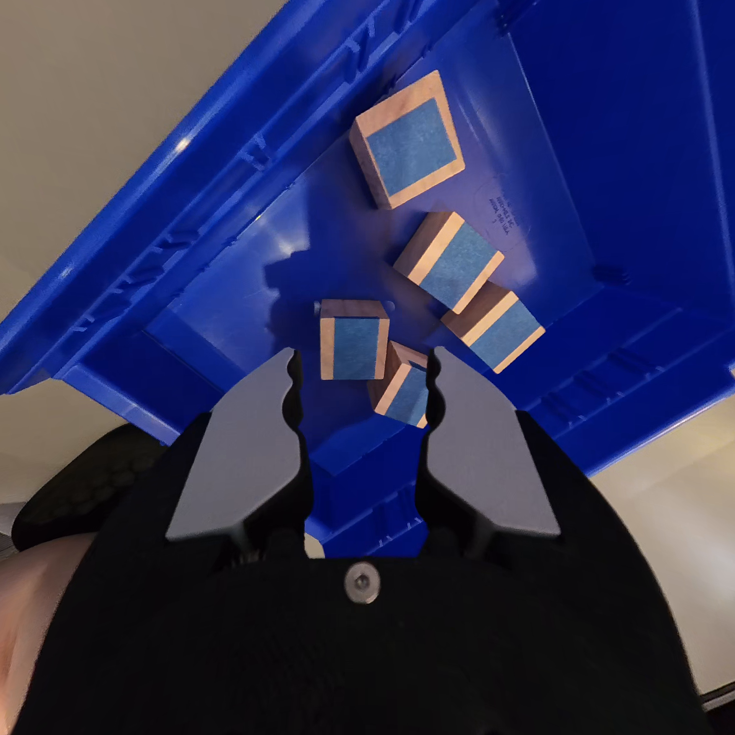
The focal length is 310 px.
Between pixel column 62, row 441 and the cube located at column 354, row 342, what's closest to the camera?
The cube located at column 354, row 342.
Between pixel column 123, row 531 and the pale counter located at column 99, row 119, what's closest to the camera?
Pixel column 123, row 531.
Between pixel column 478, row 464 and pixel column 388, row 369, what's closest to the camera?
Pixel column 478, row 464.
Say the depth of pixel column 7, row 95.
14.2cm.
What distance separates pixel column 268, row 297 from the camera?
19.7cm.
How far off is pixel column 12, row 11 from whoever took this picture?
13.1cm.
